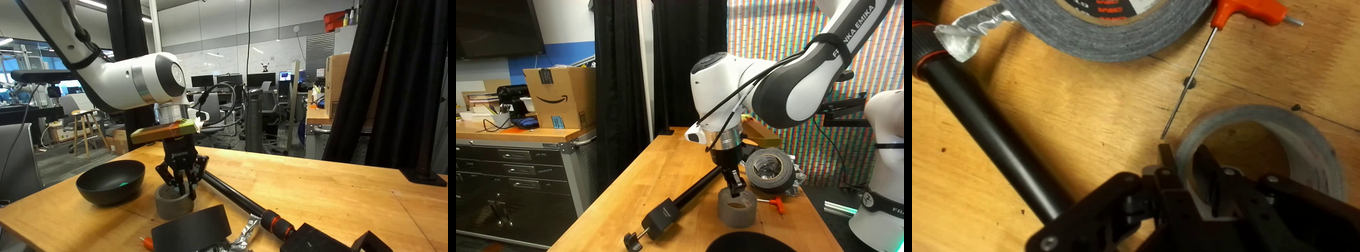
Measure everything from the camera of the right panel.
camera depth of the point at (1051, 121) ... 21.7 centimeters
distant one of the point at (1273, 199), the point at (1054, 154) ... the point at (1054, 154)
which nearer the point at (1206, 183) or the point at (1096, 210) ... the point at (1096, 210)
